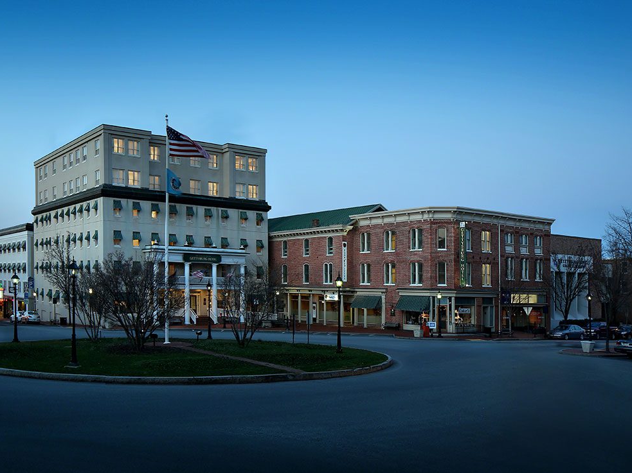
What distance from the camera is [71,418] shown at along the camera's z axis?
46.7 ft

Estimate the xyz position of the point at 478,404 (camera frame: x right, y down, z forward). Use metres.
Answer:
(4.55, 4.72, 17.32)

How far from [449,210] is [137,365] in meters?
39.0

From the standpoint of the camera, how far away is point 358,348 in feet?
119

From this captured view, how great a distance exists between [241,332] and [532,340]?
24552 mm

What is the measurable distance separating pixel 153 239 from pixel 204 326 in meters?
11.3

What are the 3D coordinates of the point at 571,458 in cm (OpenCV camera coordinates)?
(481, 420, 1167)

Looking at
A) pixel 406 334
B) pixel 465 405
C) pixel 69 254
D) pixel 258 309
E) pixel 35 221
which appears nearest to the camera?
pixel 465 405

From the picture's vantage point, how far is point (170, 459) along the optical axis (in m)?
10.8

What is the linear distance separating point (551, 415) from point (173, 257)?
5298 centimetres

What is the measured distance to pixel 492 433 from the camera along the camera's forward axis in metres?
13.6

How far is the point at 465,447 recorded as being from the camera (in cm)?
1221

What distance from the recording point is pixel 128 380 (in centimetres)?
2092

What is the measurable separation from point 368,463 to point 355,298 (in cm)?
5356

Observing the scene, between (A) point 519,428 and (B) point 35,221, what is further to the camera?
(B) point 35,221

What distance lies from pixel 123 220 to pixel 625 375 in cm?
5081

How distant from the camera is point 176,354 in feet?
92.7

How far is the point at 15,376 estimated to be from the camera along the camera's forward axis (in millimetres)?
21892

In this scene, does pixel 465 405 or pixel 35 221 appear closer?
pixel 465 405

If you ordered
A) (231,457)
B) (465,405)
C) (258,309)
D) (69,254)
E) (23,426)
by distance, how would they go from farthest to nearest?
(69,254) > (258,309) > (465,405) > (23,426) > (231,457)

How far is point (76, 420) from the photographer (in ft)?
46.2

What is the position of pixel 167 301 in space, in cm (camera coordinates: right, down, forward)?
(-923, 403, 3778)

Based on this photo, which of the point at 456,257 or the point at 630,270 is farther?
the point at 630,270
